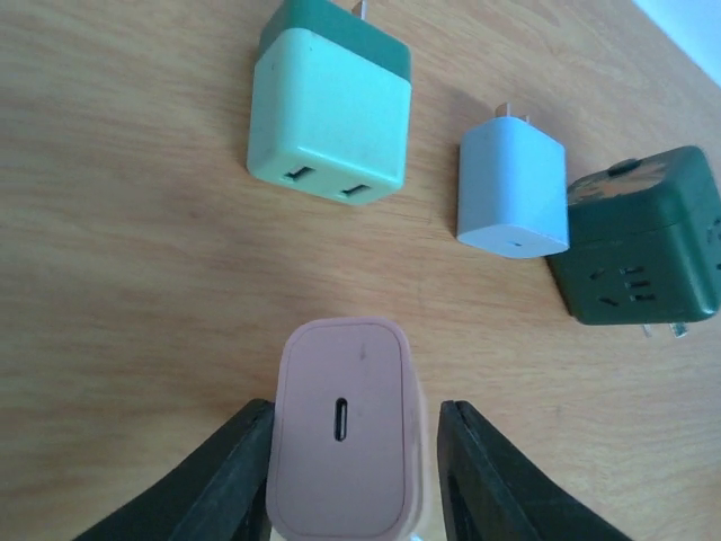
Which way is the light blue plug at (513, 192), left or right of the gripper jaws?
right
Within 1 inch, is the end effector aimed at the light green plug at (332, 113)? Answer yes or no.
no
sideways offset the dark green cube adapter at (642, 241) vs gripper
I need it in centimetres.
10.7 right
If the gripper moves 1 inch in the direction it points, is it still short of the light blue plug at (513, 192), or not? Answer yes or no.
yes
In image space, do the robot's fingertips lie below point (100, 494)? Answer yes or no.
no
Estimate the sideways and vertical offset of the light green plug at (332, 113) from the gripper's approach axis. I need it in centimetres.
0.7 left and 5.8 up
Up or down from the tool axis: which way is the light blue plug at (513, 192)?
up
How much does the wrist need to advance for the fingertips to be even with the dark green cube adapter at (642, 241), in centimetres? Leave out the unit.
8.5
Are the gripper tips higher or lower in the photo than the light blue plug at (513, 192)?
lower
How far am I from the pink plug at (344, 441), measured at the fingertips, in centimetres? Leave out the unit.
1.3
